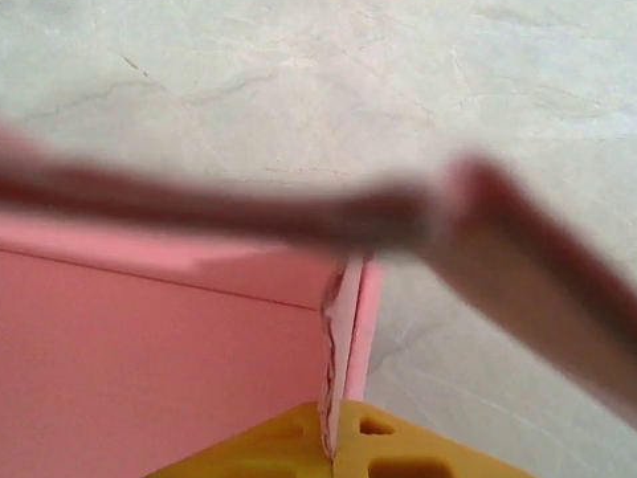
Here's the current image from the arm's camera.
Pixel (x=158, y=384) lies at roughly 6.7 in from the camera.
Comparing pixel (x=25, y=355) with pixel (x=250, y=118), the nearer to the camera is pixel (x=25, y=355).
Of pixel (x=491, y=356) and pixel (x=616, y=216), the more remote from the camera is pixel (x=616, y=216).
From where the picture was taken, pixel (x=160, y=385) is about 6.7 in away.
In this image, the depth of pixel (x=167, y=370) is roughly 6.8 in.
Measured in 3D, the distance from pixel (x=160, y=385) to pixel (x=616, y=216) is 7.3 in.
